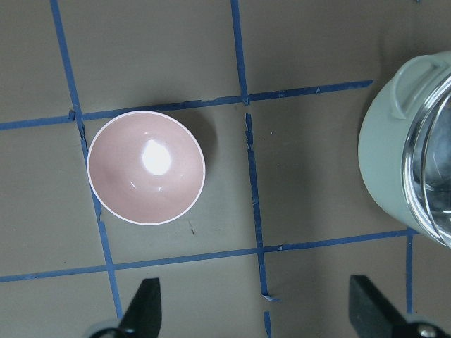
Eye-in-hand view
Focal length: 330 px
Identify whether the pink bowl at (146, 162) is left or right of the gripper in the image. For the pink bowl at (146, 162), it's left.
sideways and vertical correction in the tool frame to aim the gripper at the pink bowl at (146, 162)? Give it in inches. Move 5.1 in left and 1.4 in up.
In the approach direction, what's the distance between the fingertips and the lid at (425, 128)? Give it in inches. 7.8 in more.
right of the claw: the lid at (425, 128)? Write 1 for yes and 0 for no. 1
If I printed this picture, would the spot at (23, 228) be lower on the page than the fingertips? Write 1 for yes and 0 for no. 0.
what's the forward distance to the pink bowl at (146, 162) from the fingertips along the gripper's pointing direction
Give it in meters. I'd say 0.317 m.
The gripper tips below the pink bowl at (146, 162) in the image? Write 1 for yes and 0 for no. 1.
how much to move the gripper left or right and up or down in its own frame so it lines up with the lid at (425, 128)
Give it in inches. Move the gripper 7.9 in right and 3.2 in up.
